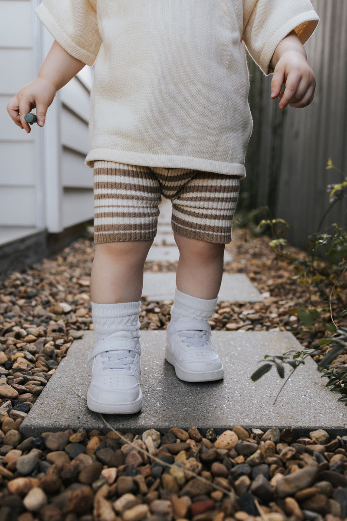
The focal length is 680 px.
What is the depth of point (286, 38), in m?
0.919
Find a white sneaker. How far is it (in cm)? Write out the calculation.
Location: (116, 375)
Edge pixels: (112, 413), (120, 331)
Span in the image = √((120 - 112)² + (413 - 331)²) = 82 px
Real span ≈ 10.4 cm
Depth = focal length · real span / span in the image = 680 · 10.4 / 82 = 86.2 cm
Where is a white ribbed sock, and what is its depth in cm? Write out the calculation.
Location: (116, 318)
Edge pixels: (93, 318), (138, 317)
Span in the image = √((138 - 93)² + (318 - 317)²) = 45 px
Real span ≈ 6.0 cm
Depth = focal length · real span / span in the image = 680 · 6.0 / 45 = 90.7 cm
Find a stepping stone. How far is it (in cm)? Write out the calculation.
Location: (226, 291)
Edge pixels: (144, 285), (260, 293)
Span in the image = √((260 - 144)² + (293 - 285)²) = 116 px
Real span ≈ 25.7 cm
Depth = focal length · real span / span in the image = 680 · 25.7 / 116 = 150.7 cm
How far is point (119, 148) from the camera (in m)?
0.879
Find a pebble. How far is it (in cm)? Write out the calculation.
Location: (296, 481)
Edge pixels: (276, 492), (318, 469)
Span in the image = √((318 - 276)² + (492 - 469)²) = 48 px
Real span ≈ 5.1 cm
Depth = focal length · real span / span in the image = 680 · 5.1 / 48 = 72.2 cm
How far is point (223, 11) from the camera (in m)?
0.905
